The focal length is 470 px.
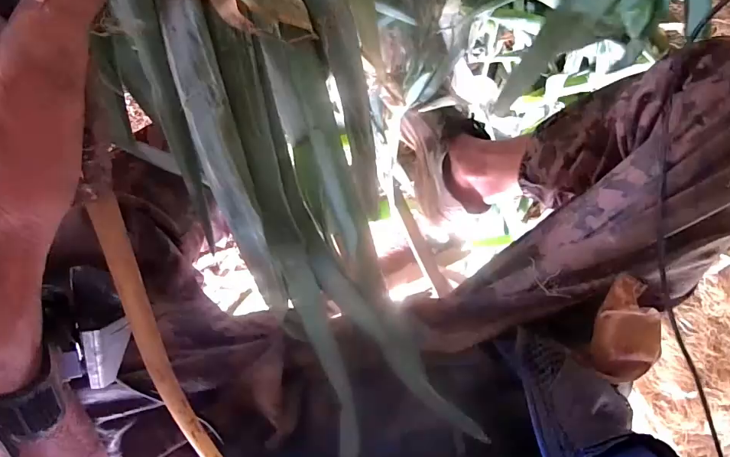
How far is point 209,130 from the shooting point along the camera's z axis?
0.265 meters

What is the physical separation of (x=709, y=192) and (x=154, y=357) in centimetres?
39.7

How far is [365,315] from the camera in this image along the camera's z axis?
0.316 m

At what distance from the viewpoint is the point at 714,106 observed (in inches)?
11.58

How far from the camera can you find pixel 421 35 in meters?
0.566

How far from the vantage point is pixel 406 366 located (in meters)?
0.307

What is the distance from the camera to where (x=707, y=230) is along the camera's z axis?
32.1 cm

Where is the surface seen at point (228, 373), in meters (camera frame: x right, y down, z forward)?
(-0.089, 0.096, 0.291)

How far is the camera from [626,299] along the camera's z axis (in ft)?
1.025

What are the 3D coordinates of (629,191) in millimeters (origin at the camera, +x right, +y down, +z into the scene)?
(215, -26, 339)

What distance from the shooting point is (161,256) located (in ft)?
1.118

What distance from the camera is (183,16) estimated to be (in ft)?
0.777

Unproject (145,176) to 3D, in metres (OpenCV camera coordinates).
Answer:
(-0.206, -0.045, 0.404)
